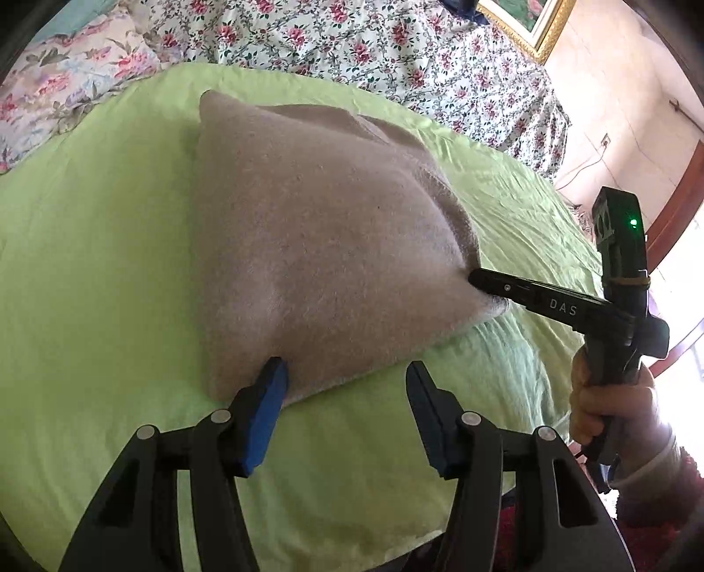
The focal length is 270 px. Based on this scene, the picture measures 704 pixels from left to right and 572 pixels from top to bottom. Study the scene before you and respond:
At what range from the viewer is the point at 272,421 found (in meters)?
0.090

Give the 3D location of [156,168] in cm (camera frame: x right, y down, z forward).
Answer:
(-16.5, -11.1, 17.6)

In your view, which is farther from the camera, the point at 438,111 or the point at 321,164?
the point at 438,111

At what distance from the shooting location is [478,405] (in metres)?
0.162

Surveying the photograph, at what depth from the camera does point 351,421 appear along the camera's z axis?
0.420ft

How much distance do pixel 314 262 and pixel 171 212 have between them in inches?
4.52

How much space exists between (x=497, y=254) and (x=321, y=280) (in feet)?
0.900

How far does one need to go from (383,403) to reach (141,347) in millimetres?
132

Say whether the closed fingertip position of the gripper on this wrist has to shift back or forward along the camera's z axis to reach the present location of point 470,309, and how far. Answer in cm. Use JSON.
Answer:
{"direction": "forward", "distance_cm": 5.1}

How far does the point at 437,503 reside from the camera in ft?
0.372

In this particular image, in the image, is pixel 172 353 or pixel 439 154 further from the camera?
pixel 439 154

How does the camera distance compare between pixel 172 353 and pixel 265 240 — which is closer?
pixel 172 353

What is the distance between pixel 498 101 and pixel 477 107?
0.092 meters

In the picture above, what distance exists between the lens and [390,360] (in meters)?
0.143

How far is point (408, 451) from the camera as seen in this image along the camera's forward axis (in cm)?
12.8

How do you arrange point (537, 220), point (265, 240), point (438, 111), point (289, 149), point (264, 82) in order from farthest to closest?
point (438, 111) → point (537, 220) → point (264, 82) → point (289, 149) → point (265, 240)

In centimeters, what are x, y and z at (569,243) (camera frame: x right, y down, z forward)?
(52.5, -12.2, 46.9)

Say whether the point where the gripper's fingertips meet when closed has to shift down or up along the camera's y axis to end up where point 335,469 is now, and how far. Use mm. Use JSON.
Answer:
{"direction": "down", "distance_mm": 48}

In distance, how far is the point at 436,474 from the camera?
0.124 meters

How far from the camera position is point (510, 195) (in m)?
0.475

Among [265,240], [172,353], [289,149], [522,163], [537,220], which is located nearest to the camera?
[172,353]

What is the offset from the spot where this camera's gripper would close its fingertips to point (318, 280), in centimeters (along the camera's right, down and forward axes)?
(-1.4, -4.3, 1.0)

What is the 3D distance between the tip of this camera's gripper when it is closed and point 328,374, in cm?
0.9

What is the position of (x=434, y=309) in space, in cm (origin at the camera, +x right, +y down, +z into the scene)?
(5.6, 0.9, 16.6)

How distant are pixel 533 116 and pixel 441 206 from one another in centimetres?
84.0

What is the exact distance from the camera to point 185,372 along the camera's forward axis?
0.360ft

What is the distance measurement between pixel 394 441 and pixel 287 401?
2.43 inches
